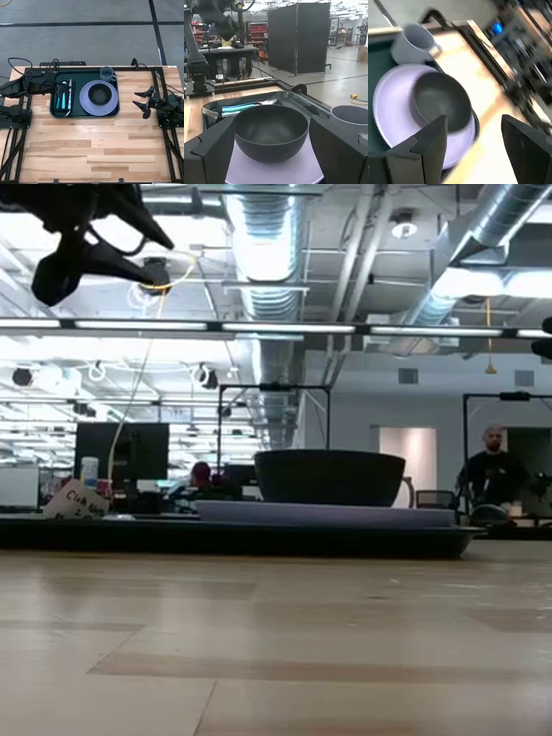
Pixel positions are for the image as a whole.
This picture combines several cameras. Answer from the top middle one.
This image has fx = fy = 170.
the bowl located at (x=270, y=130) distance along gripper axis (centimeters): 22.7
